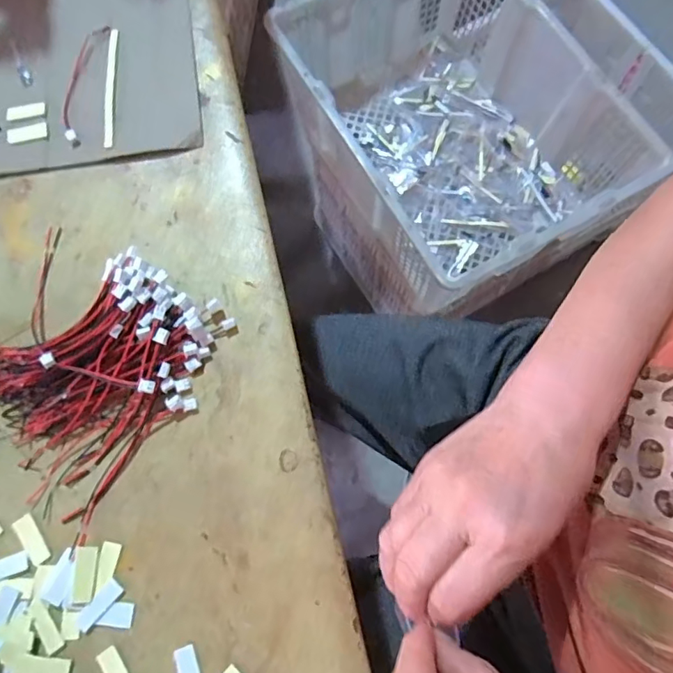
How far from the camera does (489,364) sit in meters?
0.477

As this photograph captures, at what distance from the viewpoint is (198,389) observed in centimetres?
30.9

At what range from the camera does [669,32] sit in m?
1.401

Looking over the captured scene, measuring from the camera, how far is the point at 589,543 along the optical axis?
295 mm

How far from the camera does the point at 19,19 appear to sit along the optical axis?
0.381 m

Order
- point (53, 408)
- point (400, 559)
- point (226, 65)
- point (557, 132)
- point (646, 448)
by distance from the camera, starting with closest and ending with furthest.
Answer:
point (400, 559), point (646, 448), point (53, 408), point (226, 65), point (557, 132)

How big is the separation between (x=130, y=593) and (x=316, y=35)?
0.774 meters

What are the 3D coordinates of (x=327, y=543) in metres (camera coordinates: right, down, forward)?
(-0.005, 0.117, 0.287)

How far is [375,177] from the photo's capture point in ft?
2.055

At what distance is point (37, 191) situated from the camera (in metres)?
0.345

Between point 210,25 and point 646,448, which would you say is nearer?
point 646,448

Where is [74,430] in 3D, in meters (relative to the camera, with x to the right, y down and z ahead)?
(-0.156, 0.056, 0.302)

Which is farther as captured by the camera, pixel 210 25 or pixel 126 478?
pixel 210 25

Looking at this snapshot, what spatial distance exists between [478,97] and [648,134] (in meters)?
0.297

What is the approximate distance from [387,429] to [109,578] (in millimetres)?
311

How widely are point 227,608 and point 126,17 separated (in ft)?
1.352

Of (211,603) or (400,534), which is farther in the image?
(211,603)

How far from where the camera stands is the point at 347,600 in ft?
0.905

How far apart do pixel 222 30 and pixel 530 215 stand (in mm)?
548

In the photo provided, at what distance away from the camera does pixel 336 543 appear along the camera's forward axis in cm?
28.7

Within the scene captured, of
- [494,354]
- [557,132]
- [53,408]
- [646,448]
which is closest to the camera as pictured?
[646,448]

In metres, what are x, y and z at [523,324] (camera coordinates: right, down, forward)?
(0.184, -0.012, 0.498)

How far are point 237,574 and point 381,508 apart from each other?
75.3cm
